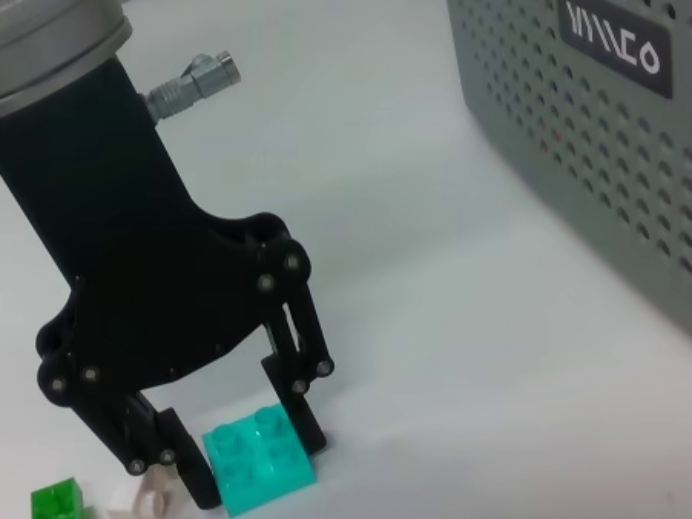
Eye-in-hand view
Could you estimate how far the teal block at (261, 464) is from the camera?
316 mm, roughly.
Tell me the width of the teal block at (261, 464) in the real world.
Probably around 31 mm.
